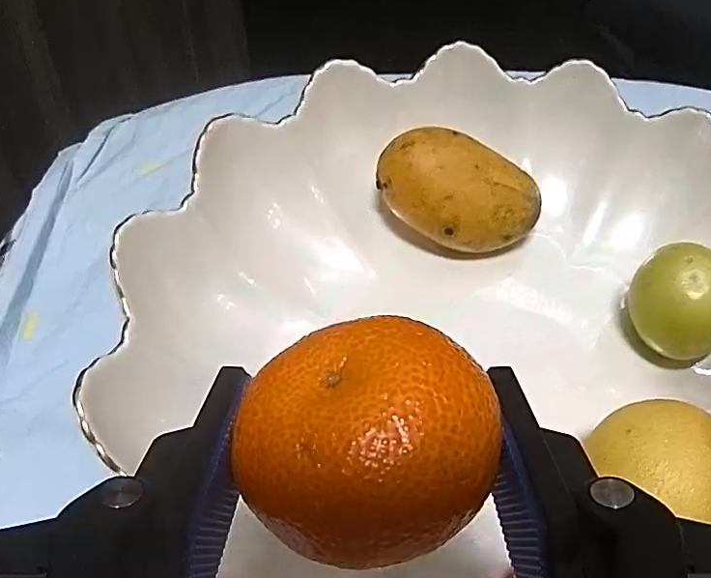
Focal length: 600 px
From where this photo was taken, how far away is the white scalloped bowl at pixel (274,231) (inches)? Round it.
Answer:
10
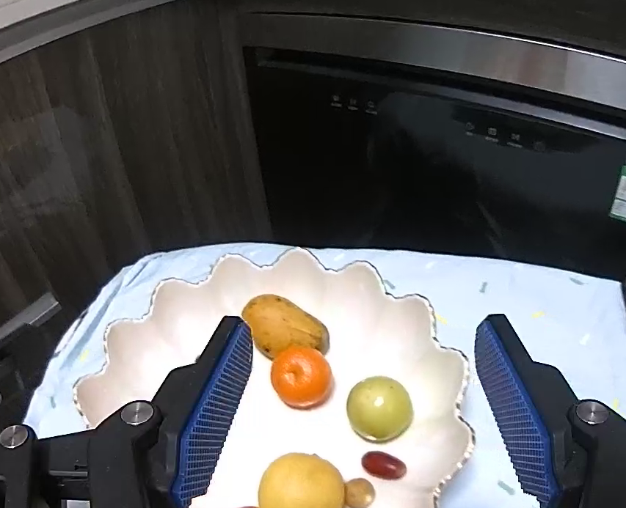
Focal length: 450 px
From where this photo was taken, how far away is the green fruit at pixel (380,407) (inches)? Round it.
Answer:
12
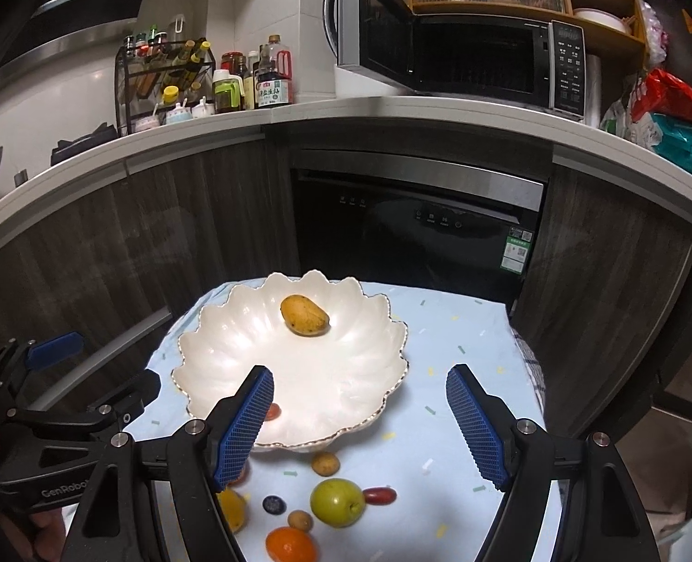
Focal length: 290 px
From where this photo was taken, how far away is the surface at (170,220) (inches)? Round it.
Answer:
20
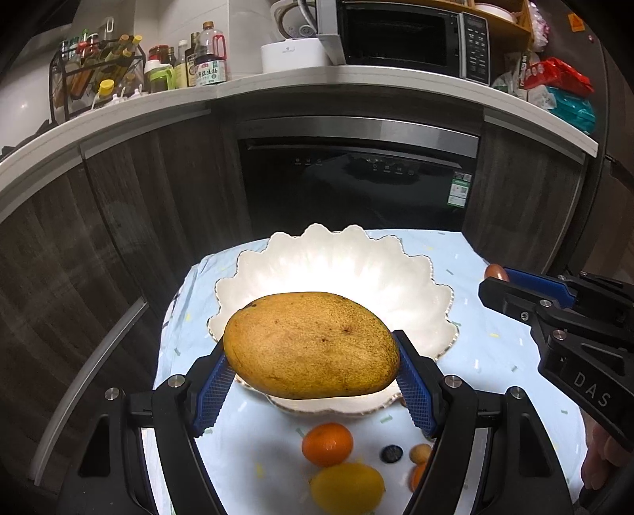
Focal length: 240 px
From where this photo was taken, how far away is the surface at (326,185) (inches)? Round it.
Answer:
22
